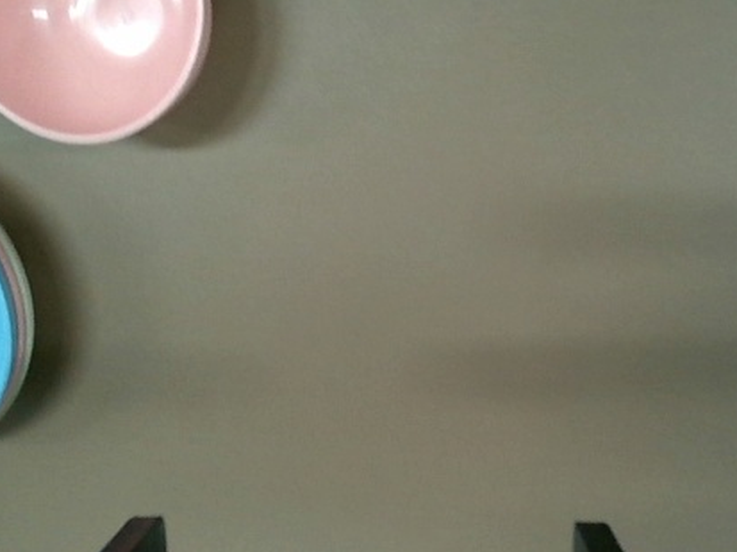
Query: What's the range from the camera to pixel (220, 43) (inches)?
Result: I'd estimate 15.6 inches.
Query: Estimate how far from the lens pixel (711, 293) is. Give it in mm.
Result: Around 382 millimeters.
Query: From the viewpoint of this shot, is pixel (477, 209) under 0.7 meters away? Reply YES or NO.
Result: YES
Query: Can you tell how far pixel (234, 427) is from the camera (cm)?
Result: 44.9 centimeters, roughly.
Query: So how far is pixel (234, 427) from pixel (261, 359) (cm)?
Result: ~5.1 centimeters
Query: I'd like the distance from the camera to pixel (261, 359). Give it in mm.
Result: About 435 millimeters.
